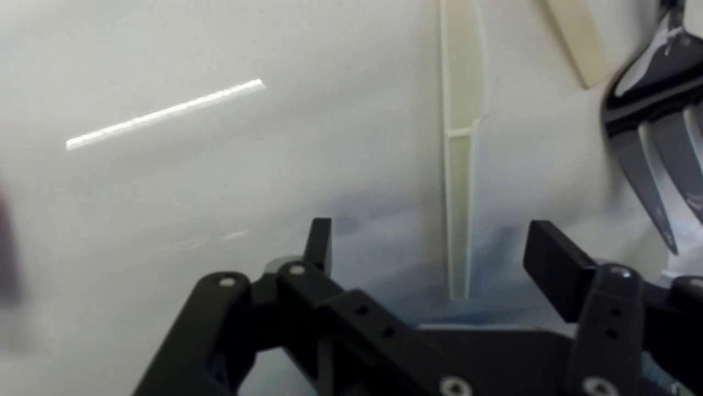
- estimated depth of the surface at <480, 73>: 15.2cm
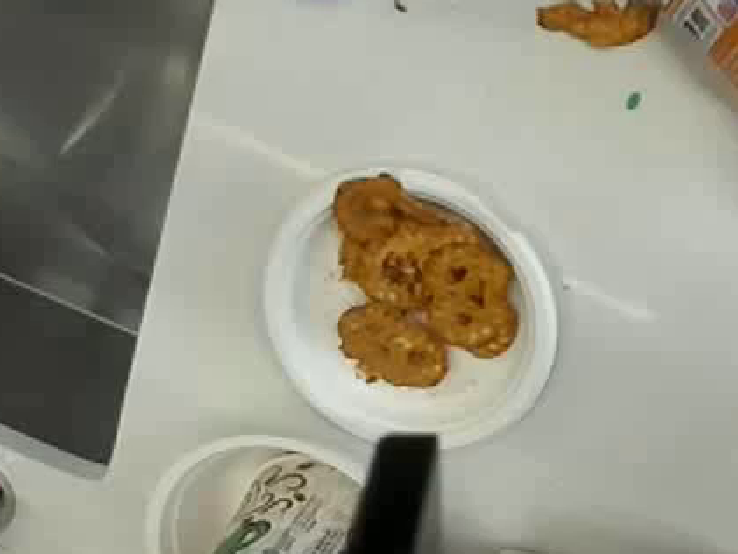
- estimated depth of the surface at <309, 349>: 68.0cm
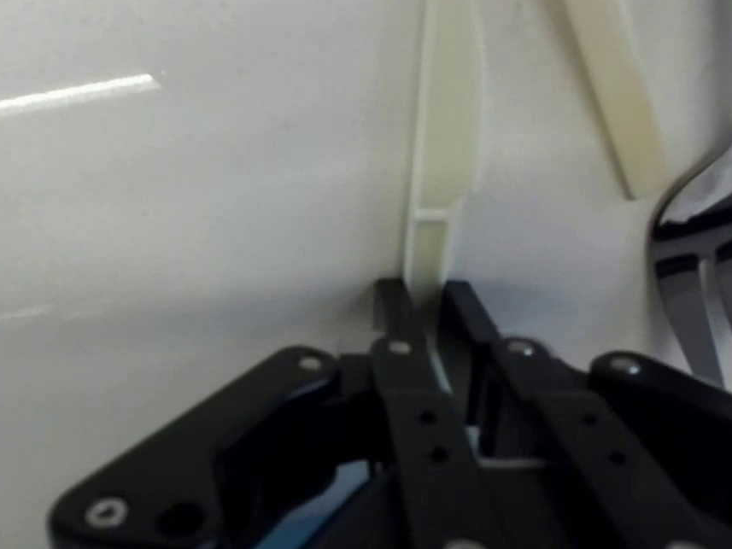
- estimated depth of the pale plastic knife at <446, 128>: 15.6cm
